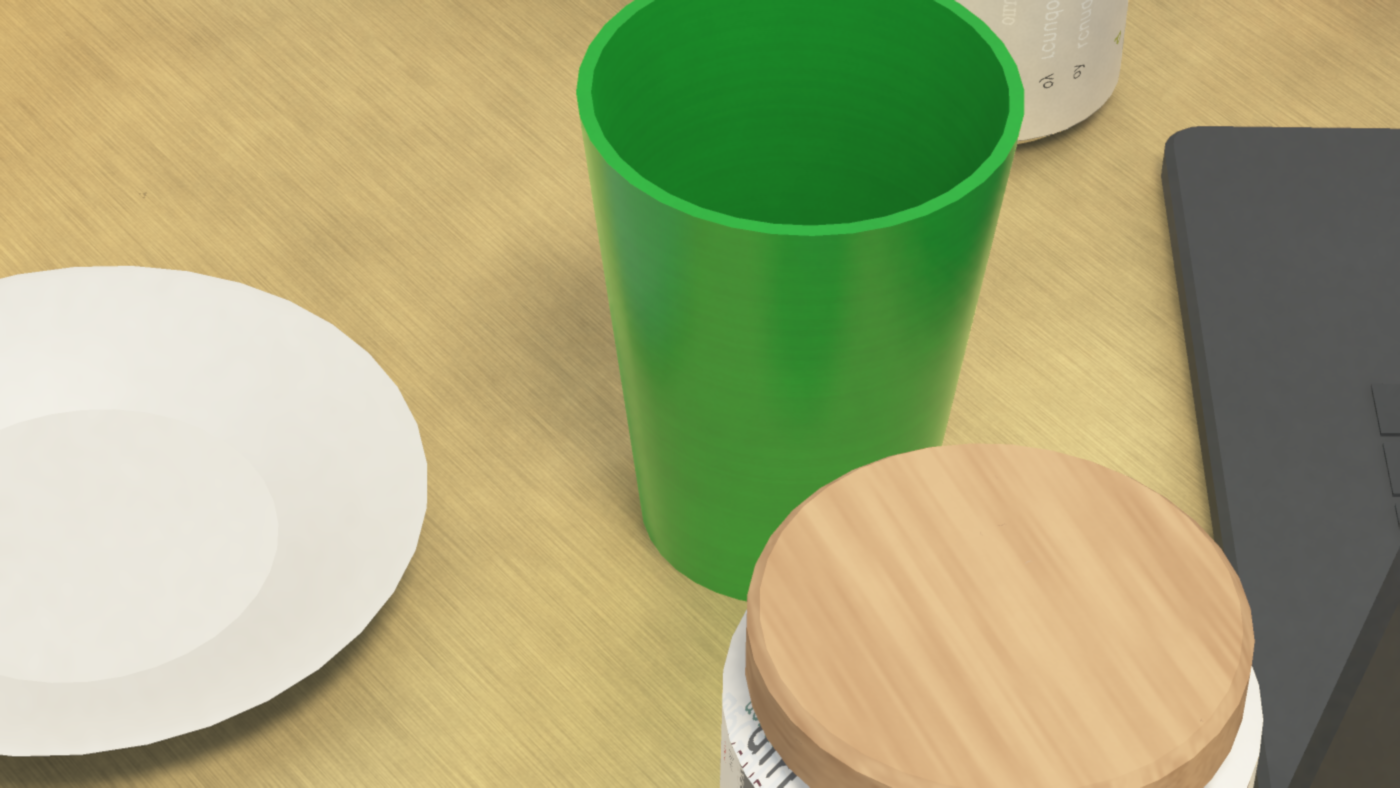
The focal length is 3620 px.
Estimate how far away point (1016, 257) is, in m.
0.855
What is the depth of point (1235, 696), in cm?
56.2
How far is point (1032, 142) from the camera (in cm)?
88.7
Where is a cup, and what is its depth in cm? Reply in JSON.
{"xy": [784, 310], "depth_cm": 69.9}
